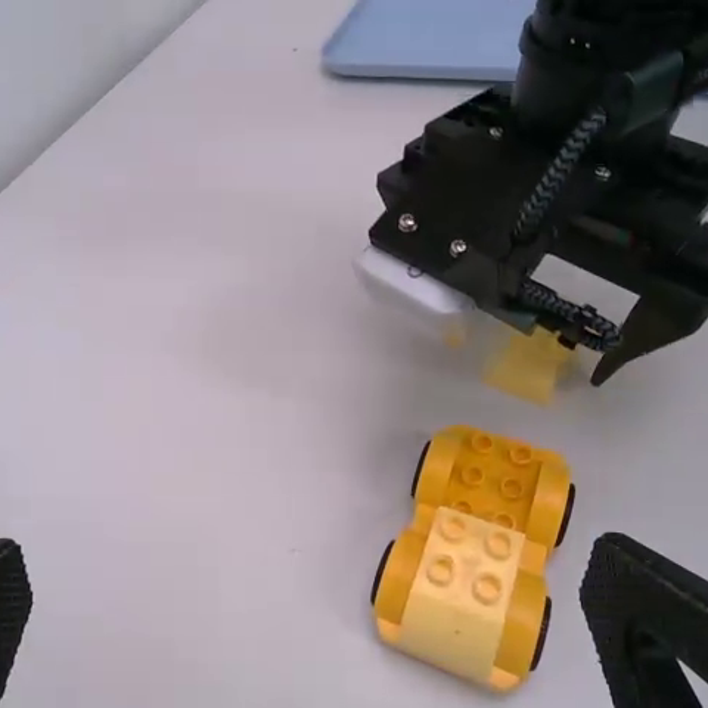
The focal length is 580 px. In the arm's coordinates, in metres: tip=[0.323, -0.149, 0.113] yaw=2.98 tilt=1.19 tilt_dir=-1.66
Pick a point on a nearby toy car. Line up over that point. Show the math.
Nearby toy car: pixel (468, 567)
Going straight down, the gripper lands: below the image
Offset right in the image ≈ 0.034 m
Offset up in the image ≈ 0.039 m
Image right, in the arm's axes = (cos(yaw), sin(yaw)) = (cos(2.98), sin(2.98)) = (-0.987, 0.161)
Image up, in the arm's axes = (-sin(yaw), cos(yaw)) = (-0.161, -0.987)
Move = offset right · image right + offset up · image up = 0.034 · (-0.987, 0.161) + 0.039 · (-0.161, -0.987) = (-0.040, -0.033) m
Goal = tip + move = (0.323, -0.149) + (-0.040, -0.033) = (0.283, -0.182) m
Distance to move = √((-0.040)² + (-0.033)²) = 0.052 m
Already lined up (within 0.02 m)? 0.052 ≥ 0.02, so no
